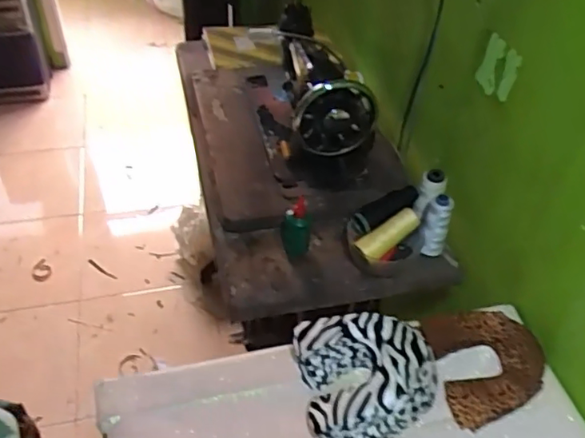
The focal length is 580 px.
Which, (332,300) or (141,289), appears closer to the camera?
(332,300)

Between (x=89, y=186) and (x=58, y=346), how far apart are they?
2.526 feet

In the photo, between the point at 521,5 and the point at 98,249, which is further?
the point at 98,249

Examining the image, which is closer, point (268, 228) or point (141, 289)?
point (268, 228)

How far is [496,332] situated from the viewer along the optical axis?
82.0 centimetres

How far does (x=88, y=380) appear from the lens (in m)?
1.571

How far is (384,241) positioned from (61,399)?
1060 mm

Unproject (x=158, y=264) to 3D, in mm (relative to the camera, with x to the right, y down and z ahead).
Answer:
(-429, 145, 1861)

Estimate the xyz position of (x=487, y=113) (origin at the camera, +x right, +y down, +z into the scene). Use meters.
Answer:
(0.330, -0.177, 0.980)

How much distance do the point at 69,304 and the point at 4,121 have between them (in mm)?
971

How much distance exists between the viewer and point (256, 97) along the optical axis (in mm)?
1254

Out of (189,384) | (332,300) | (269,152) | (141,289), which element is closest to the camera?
(189,384)

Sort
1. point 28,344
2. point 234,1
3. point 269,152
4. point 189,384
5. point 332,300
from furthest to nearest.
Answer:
point 234,1 → point 28,344 → point 269,152 → point 332,300 → point 189,384

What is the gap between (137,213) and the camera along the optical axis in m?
2.014

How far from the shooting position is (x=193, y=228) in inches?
70.43

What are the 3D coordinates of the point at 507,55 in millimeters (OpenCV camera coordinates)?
(311, -237, 842)

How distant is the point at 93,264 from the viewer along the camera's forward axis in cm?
182.9

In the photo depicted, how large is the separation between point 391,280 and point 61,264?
124.5 centimetres

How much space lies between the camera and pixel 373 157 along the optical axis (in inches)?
43.87

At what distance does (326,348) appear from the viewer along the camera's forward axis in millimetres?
765

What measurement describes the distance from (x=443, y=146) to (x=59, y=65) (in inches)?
75.43

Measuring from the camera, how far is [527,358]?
2.584 ft

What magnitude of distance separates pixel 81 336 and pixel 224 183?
870 millimetres
